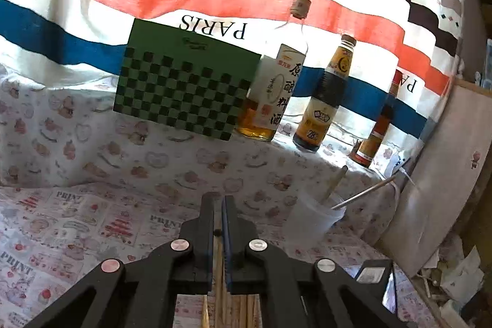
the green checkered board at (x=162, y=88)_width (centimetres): 9.2
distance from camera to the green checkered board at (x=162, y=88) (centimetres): 28.3
